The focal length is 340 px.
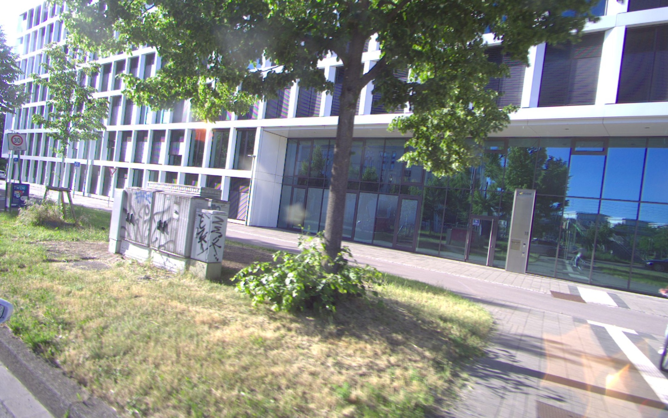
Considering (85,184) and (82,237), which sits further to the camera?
(85,184)

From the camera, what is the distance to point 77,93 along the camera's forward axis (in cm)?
986

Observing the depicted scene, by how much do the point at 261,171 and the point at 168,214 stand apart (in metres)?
17.4

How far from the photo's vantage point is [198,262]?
237 inches

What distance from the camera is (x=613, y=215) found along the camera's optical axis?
1486 cm

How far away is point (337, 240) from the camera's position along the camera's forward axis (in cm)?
515

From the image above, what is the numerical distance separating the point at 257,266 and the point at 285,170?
661 inches

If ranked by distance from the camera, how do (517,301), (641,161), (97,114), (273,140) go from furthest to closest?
(273,140) > (641,161) > (97,114) > (517,301)

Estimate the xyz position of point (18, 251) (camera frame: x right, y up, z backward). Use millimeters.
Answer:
(-5828, -586, -6318)

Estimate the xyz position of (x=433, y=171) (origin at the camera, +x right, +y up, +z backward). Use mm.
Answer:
(1741, 806, -6118)

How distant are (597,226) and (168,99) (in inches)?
681

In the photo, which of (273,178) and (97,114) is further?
(273,178)

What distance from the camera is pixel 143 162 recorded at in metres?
31.2

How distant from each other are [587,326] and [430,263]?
798cm

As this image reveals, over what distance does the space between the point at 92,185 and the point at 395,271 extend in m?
37.0

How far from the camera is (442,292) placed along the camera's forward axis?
911 centimetres

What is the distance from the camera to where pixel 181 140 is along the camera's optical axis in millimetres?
28303

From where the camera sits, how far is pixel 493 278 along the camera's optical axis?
44.1 feet

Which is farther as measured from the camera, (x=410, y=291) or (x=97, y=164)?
(x=97, y=164)

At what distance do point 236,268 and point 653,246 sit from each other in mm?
16549

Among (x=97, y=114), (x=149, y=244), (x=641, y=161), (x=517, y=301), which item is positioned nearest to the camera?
(x=149, y=244)

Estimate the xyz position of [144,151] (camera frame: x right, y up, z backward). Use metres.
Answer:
(-17.39, 5.87, -31.23)

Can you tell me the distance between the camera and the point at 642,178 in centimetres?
1439
